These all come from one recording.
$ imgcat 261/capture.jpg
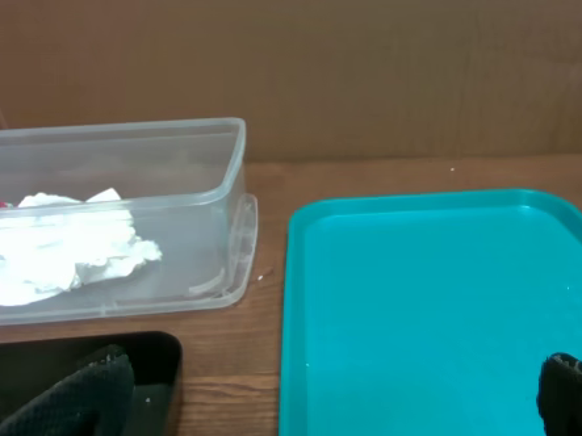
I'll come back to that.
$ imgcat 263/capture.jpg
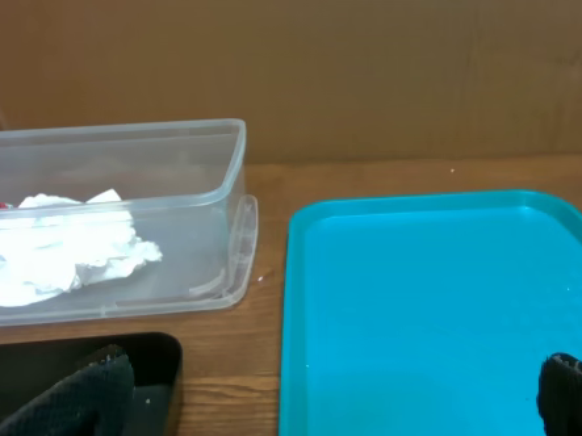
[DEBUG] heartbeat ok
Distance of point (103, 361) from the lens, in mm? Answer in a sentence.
Point (103, 361) sits about 89 millimetres away.
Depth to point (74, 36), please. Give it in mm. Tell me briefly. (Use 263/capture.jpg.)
About 552 millimetres.
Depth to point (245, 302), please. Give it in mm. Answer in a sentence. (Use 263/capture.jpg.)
The camera is 366 millimetres from point (245, 302).
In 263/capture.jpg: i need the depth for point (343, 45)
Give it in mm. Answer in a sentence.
I'd estimate 529 millimetres.
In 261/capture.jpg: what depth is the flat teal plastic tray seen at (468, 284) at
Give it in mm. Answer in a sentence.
The camera is 354 millimetres from the flat teal plastic tray seen at (468, 284).
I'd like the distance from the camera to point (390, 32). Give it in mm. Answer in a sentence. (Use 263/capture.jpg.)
It's about 516 millimetres away.
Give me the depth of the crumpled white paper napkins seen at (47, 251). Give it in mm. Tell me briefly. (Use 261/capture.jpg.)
Roughly 358 millimetres.
